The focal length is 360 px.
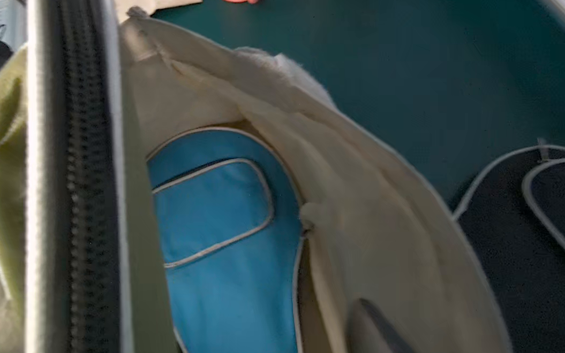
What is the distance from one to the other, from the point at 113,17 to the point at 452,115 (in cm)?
51.5

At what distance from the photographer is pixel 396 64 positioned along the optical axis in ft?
1.773

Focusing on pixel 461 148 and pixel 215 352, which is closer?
pixel 215 352

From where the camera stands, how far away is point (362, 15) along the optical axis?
570 millimetres

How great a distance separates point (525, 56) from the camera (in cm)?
54.1

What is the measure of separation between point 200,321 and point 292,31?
0.411 meters

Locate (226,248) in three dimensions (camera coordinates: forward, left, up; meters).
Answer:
(0.378, 0.060, -0.067)

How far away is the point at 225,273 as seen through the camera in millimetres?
372

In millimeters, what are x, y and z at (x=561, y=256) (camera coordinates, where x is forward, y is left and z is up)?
(433, -265, -68)

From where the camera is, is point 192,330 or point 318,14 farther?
point 318,14

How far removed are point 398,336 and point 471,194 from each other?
41.5 centimetres

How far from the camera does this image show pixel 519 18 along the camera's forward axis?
0.561m

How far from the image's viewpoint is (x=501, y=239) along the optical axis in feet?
1.442

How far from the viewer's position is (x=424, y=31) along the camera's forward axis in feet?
1.829

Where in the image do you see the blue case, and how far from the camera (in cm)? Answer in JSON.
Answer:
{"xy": [227, 266], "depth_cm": 37.4}

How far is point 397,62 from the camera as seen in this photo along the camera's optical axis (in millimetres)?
543

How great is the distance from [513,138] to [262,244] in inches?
13.20

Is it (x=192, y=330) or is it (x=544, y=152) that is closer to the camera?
(x=192, y=330)
